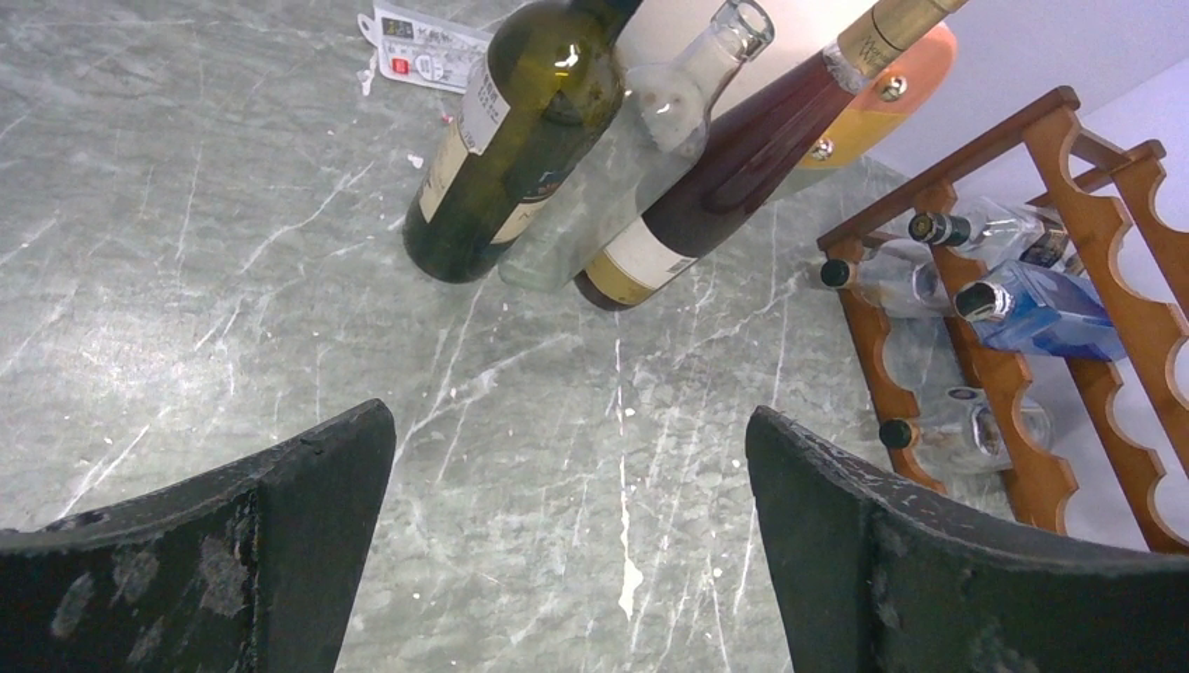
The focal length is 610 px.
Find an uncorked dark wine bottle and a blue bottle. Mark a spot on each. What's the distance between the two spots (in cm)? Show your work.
Uncorked dark wine bottle: at (766, 133), depth ≈ 35.4 cm
Blue bottle: at (1034, 311), depth ≈ 48.9 cm
Difference across the image ≈ 27.7 cm
Depth difference = 48.9 − 35.4 = 13.5 cm
Total distance = √(difference across the image² + depth difference²) = √(27.7² + 13.5²) = 30.8 cm
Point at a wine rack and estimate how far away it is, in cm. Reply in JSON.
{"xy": [1042, 126], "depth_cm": 52.4}
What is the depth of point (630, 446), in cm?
47.5
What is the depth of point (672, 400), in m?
0.514
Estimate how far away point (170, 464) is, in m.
0.321
